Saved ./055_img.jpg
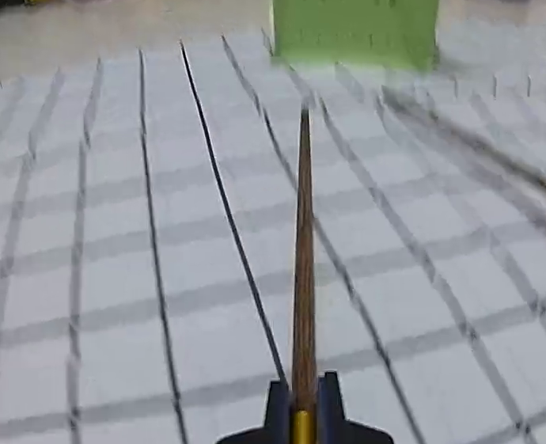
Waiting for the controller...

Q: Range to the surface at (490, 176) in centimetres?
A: 27.0 cm
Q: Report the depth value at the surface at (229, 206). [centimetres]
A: 25.2 cm
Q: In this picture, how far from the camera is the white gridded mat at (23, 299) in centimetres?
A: 20.5 cm
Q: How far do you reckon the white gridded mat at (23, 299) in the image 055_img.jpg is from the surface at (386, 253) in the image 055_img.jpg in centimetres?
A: 17.2 cm
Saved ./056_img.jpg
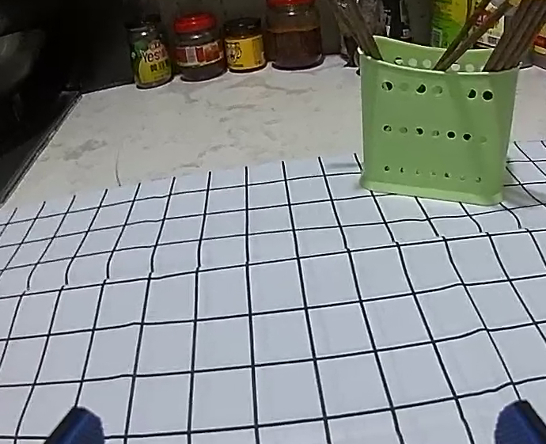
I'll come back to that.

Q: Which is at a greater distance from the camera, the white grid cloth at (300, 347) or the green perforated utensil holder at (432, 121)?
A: The green perforated utensil holder
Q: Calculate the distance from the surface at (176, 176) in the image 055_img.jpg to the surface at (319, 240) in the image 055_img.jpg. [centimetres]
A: 9.6 cm
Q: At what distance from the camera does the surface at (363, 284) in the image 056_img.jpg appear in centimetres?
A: 35.7 cm
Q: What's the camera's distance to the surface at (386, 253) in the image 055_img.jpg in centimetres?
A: 22.3 cm
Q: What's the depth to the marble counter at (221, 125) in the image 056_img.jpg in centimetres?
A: 64.8 cm
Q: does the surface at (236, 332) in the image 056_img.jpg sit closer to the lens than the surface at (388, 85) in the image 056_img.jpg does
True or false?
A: True
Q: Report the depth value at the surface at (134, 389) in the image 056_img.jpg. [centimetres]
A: 29.4 cm
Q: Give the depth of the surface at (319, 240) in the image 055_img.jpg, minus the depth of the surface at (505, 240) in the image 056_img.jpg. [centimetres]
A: -14.8 cm
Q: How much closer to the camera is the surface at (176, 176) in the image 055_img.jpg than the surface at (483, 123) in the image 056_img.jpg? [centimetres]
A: 11.4 cm
